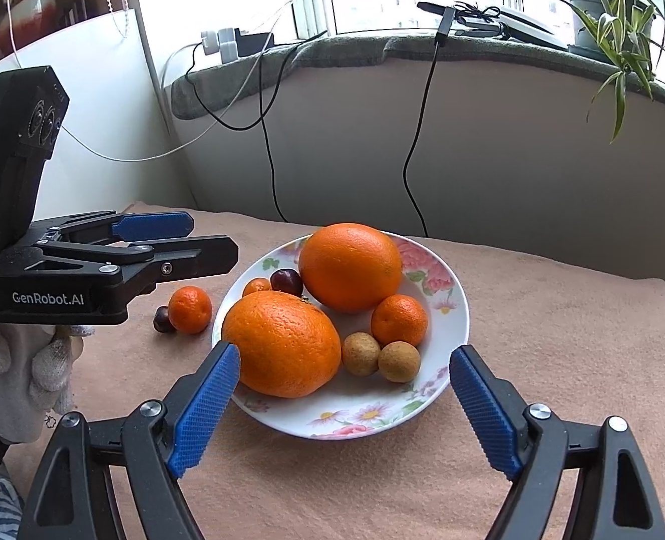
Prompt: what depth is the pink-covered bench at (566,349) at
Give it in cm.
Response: 17.7 cm.

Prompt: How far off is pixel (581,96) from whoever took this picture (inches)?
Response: 8.9 in.

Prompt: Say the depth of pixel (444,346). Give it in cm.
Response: 18.0 cm.

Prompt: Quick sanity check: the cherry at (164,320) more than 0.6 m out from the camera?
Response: No.

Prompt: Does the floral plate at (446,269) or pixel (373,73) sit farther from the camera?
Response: Pixel (373,73).

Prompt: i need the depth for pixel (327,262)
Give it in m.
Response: 0.206 m.

